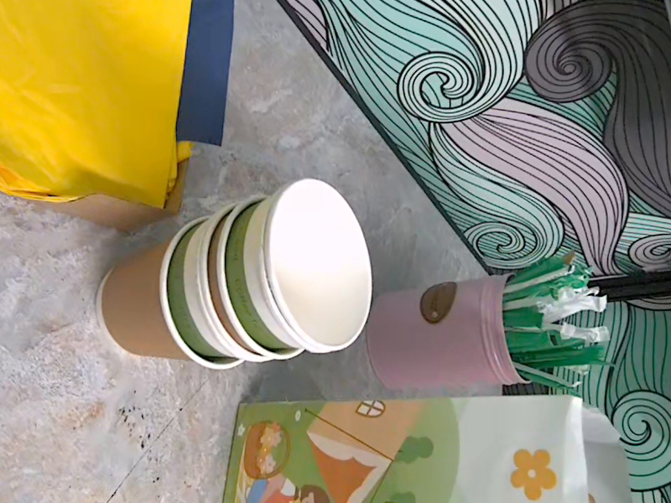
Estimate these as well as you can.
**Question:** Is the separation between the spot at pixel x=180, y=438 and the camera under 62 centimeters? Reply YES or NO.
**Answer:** YES

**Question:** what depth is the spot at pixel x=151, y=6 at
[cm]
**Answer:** 38 centimeters or so.

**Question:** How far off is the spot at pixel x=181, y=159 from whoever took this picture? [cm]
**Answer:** I'd say 38 centimeters.

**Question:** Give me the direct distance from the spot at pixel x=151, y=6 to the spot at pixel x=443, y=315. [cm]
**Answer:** Roughly 38 centimeters in a straight line.

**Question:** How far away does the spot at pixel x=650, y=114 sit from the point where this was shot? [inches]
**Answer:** Close to 27 inches.

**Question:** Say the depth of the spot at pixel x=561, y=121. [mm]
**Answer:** Roughly 729 millimeters.

